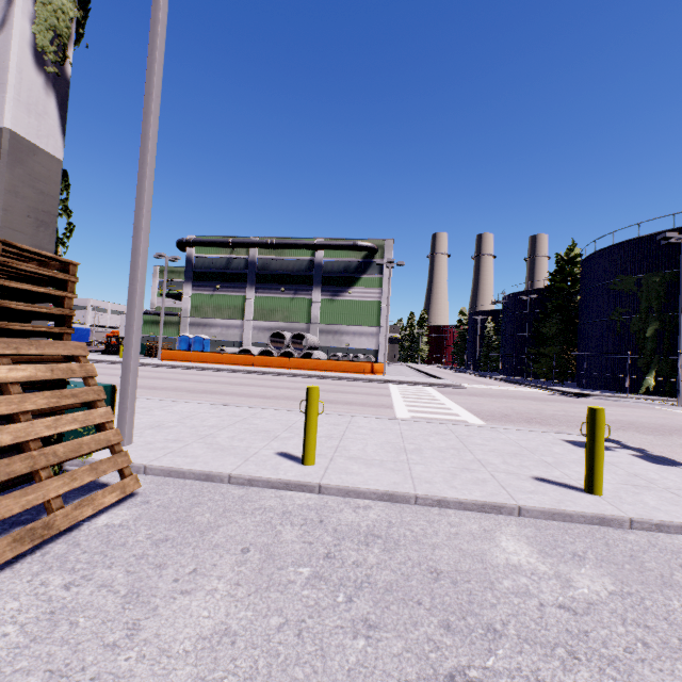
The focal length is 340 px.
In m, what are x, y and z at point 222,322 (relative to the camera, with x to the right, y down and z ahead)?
(-14.26, -2.24, 40.94)

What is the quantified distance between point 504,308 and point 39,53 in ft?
180

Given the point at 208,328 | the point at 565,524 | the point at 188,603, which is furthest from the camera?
the point at 208,328

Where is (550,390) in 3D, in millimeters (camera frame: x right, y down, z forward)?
(16369, 3873, 26656)

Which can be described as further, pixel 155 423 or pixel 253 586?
pixel 155 423

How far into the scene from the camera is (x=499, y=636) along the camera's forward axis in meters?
2.34

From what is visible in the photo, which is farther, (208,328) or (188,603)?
(208,328)

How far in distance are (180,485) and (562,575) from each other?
4.36 meters

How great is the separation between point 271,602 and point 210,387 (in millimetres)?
14761

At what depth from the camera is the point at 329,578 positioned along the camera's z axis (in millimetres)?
2844

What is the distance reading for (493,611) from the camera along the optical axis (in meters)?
2.58

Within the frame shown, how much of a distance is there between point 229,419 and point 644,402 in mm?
25008

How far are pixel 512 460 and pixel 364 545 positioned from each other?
3910 mm

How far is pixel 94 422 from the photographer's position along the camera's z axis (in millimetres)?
3936

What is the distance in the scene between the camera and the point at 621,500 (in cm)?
455

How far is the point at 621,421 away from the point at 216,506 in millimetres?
15594

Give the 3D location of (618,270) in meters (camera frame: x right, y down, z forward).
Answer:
(22.54, -5.75, 27.69)

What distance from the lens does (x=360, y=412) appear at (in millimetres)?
11641

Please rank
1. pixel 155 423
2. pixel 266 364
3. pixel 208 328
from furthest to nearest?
pixel 208 328 > pixel 266 364 > pixel 155 423

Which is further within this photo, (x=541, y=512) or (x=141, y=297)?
(x=141, y=297)

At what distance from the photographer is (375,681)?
6.46 feet

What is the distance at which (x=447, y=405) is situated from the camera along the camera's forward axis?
48.8 ft

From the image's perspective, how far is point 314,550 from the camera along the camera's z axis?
10.6ft
